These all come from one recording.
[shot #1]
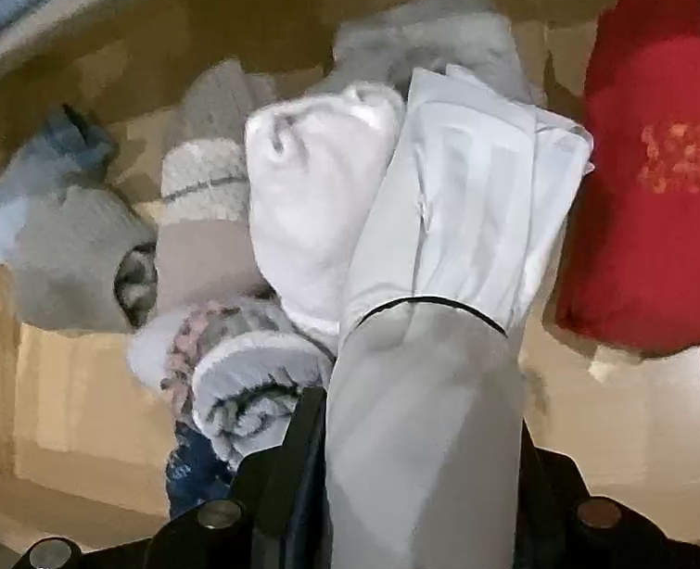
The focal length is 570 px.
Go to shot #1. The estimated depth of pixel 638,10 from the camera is 16.2 cm.
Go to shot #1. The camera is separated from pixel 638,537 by 7.0 cm.
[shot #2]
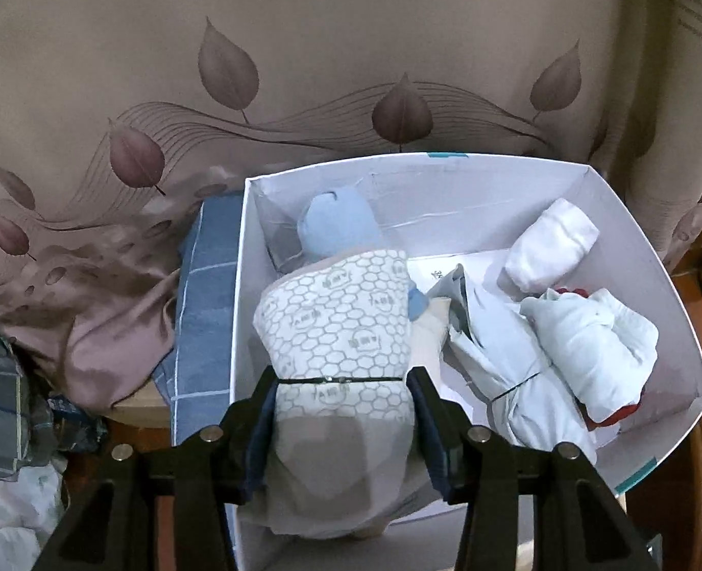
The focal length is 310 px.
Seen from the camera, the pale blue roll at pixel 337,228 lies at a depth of 18.3 cm.
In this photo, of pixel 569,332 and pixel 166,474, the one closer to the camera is pixel 166,474.
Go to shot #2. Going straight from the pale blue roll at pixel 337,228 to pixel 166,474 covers 15.3 cm.
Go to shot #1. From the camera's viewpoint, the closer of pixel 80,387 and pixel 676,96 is pixel 676,96.
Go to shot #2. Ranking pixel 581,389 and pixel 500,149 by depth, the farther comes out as pixel 500,149.
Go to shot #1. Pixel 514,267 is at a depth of 11.1 cm.
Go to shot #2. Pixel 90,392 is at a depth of 39.9 cm.
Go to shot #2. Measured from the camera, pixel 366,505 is 8.5 cm away.
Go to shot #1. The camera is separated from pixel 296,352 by 18.3 cm.
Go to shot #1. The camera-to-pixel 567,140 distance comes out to 11.9 cm.
